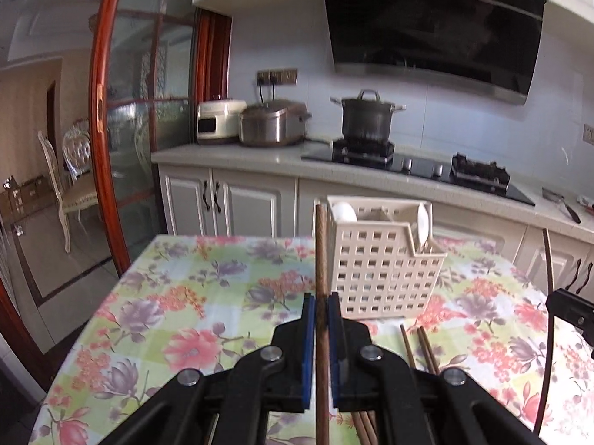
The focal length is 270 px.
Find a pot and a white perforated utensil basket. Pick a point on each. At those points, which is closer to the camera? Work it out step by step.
Pot: pixel (365, 117), depth ≈ 89.0 cm
White perforated utensil basket: pixel (379, 276), depth ≈ 31.5 cm
Depths: 31.5 < 89.0
Answer: white perforated utensil basket
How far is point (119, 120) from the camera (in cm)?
93.4
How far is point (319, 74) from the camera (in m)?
1.21
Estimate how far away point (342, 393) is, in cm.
6.1
